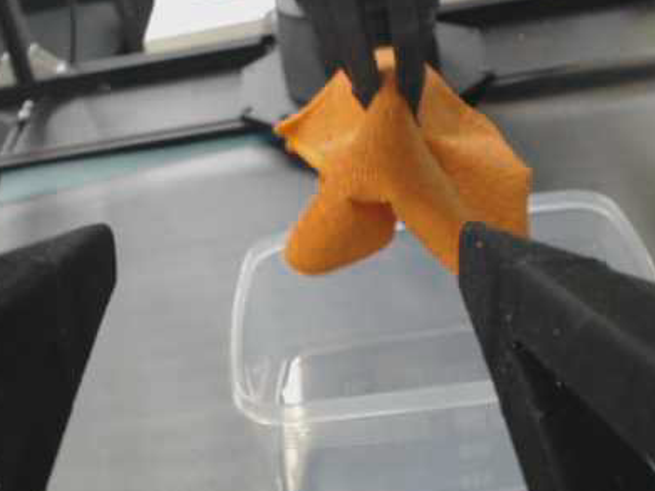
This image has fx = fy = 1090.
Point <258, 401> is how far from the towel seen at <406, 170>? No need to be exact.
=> approximately 11 cm
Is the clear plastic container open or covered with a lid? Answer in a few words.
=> It is open.
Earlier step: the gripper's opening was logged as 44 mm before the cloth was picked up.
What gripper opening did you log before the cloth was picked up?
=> The logged gripper opening was 44 mm.
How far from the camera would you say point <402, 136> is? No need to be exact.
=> approximately 38 cm
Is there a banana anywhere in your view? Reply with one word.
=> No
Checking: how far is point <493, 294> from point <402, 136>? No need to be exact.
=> approximately 25 cm
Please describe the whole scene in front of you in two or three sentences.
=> A piece of orange cloth is being held up by a dark gripper over a grey surface. Below it is a clear plastic container, and the black fingers of another gripper appear at the left and right edges. Dark frame-like parts run along the back of the scene.
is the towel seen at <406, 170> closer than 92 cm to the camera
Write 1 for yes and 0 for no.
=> 1
